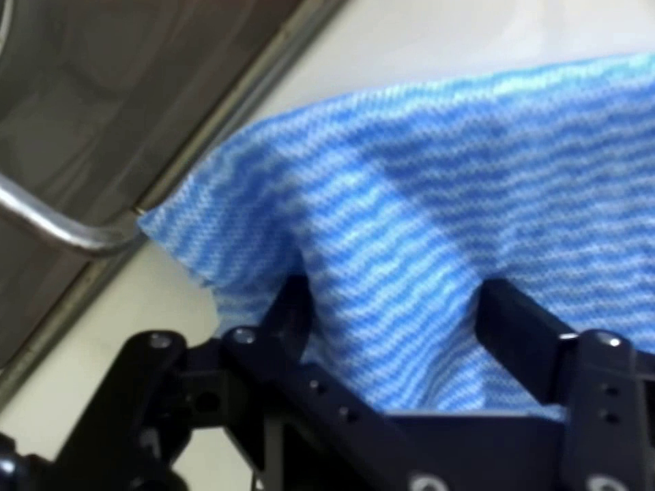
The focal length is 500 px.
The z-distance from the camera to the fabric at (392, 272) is 5 inches.
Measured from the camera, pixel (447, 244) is 6 inches away.
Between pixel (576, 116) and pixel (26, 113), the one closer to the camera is pixel (576, 116).
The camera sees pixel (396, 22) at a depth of 5 inches.
